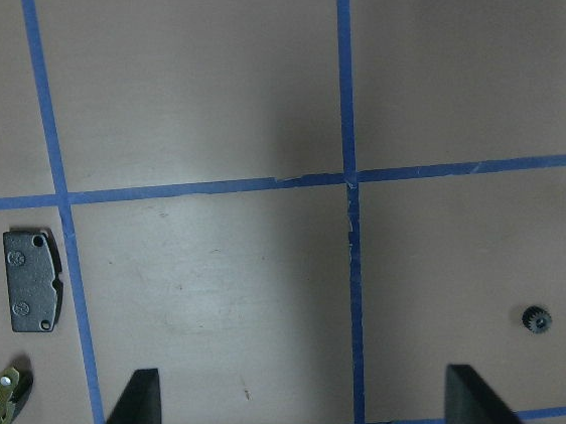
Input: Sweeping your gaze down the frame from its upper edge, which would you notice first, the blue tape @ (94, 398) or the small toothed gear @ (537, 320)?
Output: the small toothed gear
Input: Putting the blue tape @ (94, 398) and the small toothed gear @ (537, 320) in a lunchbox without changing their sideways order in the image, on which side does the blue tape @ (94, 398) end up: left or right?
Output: left
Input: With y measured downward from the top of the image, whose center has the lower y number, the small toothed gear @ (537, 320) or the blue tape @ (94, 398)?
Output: the small toothed gear
